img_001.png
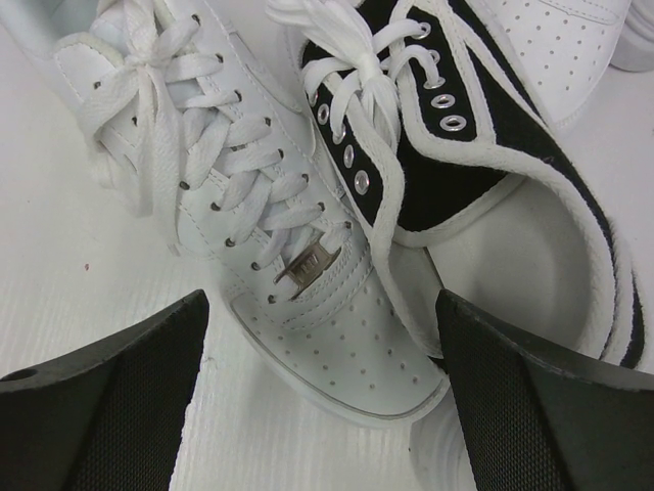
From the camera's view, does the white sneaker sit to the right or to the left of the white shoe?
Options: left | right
left

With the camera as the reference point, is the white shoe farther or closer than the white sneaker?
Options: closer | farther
farther

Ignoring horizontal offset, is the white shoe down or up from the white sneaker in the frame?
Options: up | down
up

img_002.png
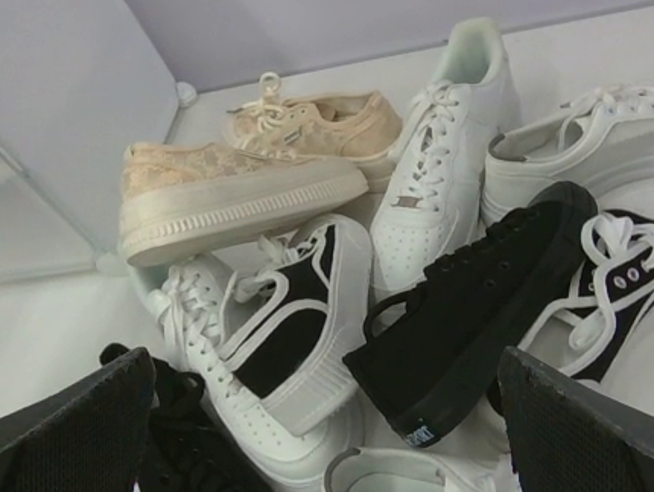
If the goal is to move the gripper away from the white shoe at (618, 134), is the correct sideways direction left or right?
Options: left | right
left

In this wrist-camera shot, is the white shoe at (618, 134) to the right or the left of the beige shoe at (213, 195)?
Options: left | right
right

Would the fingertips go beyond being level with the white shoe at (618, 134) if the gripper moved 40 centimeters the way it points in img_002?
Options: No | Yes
Yes

